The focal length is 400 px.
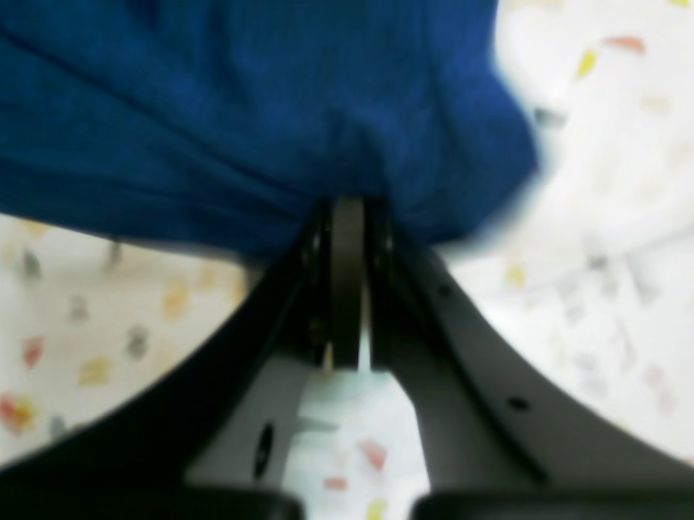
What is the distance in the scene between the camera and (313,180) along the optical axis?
0.118 metres

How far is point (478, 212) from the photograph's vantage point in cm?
11.8

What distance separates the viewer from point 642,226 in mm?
128

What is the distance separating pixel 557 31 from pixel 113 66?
0.402ft

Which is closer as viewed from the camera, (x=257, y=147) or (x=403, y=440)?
(x=257, y=147)

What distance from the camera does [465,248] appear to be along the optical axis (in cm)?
12.2

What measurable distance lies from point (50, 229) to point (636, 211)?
181 mm

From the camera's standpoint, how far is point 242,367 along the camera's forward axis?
0.064 m

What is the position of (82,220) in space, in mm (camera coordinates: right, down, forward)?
(-75, -11, 115)

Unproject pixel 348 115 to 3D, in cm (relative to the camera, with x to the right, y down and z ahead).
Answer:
(0.0, -4.2, 11.4)

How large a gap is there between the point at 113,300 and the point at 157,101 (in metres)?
0.061

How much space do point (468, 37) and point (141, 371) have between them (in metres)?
0.142

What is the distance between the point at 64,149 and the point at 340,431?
0.398 feet

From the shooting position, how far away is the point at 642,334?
0.138m

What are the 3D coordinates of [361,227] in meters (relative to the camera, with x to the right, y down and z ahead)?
(0.004, -0.008, 0.101)

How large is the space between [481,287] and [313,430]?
76mm

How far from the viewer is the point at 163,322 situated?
0.127 meters

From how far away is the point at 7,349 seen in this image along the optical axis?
0.126m

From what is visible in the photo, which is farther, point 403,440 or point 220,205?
point 403,440

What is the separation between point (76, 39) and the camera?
10.3 cm
